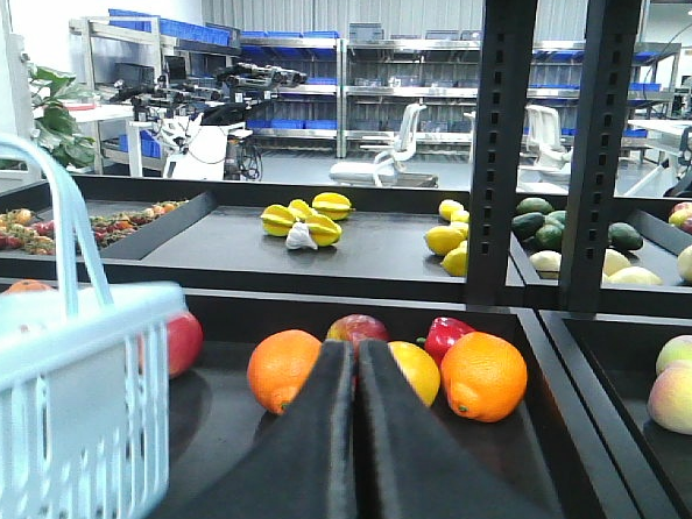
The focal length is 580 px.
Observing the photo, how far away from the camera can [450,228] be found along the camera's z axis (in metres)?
1.186

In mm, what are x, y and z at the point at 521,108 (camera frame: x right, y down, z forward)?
(223, -193, 728)

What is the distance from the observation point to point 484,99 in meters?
0.706

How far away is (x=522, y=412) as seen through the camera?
25.61 inches

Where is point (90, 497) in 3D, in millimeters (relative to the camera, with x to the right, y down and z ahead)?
(-157, 147, 367)

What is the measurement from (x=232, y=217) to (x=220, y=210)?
0.082 meters

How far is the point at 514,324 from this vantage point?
0.756 meters

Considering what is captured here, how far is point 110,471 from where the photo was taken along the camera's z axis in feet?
1.260

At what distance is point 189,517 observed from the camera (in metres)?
0.062

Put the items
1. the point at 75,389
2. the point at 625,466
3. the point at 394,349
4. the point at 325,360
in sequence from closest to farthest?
the point at 325,360
the point at 75,389
the point at 625,466
the point at 394,349

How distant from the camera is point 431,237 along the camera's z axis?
3.883 ft

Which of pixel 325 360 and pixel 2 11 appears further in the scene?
pixel 2 11

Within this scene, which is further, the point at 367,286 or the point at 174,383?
the point at 367,286

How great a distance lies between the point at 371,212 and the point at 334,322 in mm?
791

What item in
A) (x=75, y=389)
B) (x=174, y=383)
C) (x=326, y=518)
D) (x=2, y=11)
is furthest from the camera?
(x=2, y=11)

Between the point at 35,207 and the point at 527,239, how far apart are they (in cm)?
120.9

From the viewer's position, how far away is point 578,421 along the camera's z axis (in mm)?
528

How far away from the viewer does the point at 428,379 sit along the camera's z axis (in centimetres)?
61.9

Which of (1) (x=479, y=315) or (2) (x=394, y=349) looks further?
(1) (x=479, y=315)

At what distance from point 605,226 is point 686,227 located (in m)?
0.675

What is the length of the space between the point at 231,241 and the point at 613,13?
2.857 ft

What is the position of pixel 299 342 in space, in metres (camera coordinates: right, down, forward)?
(-0.051, 0.091, 0.635)

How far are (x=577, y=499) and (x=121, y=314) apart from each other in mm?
384
